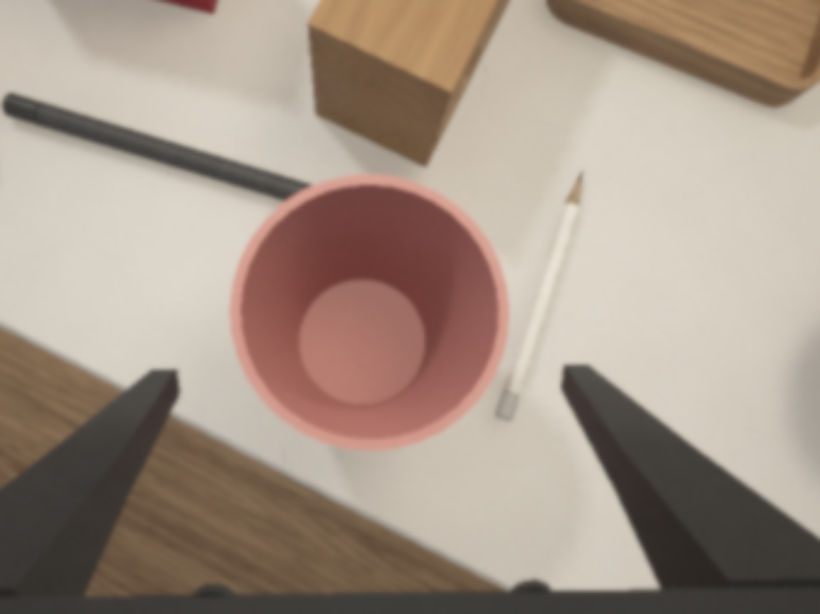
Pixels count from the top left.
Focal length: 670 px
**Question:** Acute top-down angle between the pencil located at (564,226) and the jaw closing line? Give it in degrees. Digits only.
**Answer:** 70

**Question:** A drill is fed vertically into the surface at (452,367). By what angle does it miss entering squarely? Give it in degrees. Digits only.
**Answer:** 81

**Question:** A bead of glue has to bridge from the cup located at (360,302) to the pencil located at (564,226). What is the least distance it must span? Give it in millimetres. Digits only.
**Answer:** 30

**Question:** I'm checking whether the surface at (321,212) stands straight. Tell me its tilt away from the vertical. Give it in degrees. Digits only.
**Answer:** 9

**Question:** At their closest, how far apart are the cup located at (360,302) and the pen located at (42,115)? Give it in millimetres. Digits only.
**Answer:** 23

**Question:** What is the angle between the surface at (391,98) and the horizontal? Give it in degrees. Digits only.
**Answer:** 90

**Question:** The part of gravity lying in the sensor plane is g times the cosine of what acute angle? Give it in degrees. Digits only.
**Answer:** 78

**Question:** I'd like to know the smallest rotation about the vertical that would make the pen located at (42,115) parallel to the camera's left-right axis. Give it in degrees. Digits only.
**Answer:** 16

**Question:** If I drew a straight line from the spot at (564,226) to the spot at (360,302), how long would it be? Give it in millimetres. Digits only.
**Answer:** 88

